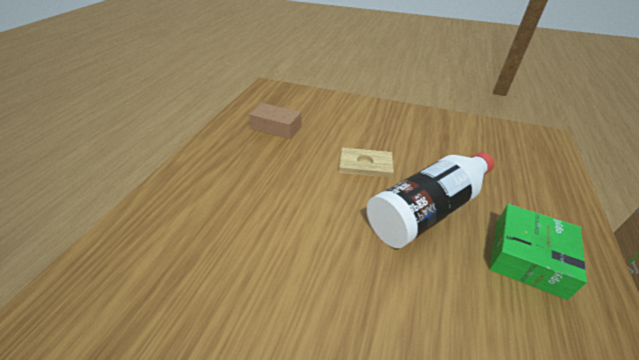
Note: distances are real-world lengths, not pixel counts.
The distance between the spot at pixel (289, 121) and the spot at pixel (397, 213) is 0.262 m.
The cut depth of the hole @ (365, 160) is 0.009 m.
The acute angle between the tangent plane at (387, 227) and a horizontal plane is 90°.
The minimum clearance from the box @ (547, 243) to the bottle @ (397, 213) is 0.033 m.
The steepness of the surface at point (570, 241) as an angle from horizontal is 0°.
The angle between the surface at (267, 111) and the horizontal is 0°.
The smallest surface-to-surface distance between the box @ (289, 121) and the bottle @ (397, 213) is 0.207 m.
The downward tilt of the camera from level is 42°.
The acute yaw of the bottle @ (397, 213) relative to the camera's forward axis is 53°.
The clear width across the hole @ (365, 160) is 0.025 m.
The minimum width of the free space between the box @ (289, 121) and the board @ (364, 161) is 0.090 m.
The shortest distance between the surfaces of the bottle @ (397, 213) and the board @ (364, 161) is 0.044 m.
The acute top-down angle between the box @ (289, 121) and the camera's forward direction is 68°.
